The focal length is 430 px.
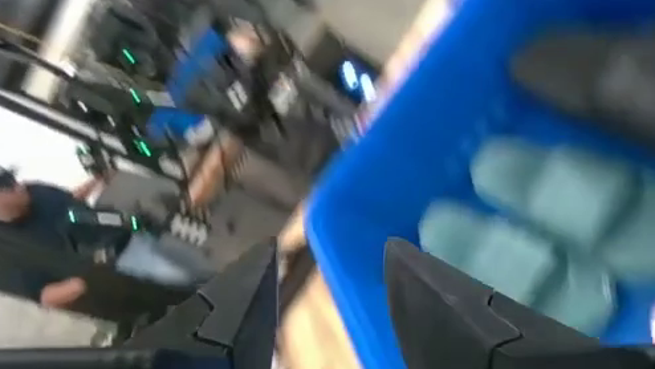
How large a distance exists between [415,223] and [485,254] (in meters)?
0.117

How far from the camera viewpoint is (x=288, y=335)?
875 mm

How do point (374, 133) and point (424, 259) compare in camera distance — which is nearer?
point (424, 259)

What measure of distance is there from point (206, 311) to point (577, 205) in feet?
1.622

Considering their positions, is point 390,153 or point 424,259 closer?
point 424,259

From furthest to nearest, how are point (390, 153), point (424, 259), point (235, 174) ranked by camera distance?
point (235, 174) → point (390, 153) → point (424, 259)

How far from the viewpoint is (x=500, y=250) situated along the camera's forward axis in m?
0.520

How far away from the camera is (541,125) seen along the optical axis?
567mm

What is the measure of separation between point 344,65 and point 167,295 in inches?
73.73

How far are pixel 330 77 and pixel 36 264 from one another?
1961 mm

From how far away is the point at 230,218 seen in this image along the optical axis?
215.0 centimetres

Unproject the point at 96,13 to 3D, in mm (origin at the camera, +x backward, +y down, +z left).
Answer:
(-4192, -1729, 2350)

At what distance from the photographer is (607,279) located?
44.2 cm

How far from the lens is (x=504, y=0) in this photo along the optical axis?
50.2cm

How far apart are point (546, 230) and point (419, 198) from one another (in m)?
0.167

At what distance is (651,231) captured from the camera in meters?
0.426

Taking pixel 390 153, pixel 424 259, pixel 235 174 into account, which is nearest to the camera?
pixel 424 259

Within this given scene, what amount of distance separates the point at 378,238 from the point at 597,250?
259mm

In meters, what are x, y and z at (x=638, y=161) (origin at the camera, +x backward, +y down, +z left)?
(-0.472, -0.025, -0.327)

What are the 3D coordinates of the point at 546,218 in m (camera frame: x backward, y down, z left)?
(-0.497, 0.038, -0.245)

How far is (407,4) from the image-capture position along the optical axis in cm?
320.3

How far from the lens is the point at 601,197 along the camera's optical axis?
45.8 cm

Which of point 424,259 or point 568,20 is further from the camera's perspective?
point 568,20
